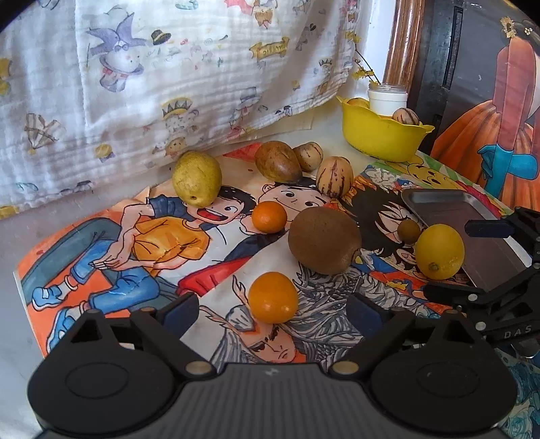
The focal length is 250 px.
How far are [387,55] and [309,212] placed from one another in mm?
577

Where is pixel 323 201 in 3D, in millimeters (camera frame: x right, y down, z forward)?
(64, -40, 308)

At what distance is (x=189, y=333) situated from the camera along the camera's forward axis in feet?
0.48

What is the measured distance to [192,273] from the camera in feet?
0.63

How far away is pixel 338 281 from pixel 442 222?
0.23m

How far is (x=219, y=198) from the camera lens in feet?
0.93

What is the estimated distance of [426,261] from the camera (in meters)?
0.20

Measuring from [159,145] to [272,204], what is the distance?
0.418ft

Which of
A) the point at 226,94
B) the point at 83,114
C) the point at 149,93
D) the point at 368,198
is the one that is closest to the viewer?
the point at 83,114

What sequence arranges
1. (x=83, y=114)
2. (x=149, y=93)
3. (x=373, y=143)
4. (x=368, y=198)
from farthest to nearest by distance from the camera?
(x=373, y=143) > (x=368, y=198) > (x=149, y=93) > (x=83, y=114)

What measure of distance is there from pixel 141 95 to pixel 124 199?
12.4 cm

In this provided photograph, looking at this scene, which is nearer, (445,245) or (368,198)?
(445,245)

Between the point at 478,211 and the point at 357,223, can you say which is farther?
the point at 478,211

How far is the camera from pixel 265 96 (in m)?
0.31

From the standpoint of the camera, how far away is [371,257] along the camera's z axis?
0.23 metres

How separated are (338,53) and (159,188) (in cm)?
40.5

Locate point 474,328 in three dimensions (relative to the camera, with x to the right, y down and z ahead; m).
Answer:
(0.077, 0.036, 0.067)

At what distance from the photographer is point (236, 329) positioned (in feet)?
0.52

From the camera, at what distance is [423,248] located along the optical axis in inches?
8.29

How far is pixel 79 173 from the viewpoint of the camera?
0.537 ft

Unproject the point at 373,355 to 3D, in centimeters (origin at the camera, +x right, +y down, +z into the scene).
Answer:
(3.0, 3.6, 6.3)

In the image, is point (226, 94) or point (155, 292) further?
point (226, 94)

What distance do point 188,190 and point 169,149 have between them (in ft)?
0.17
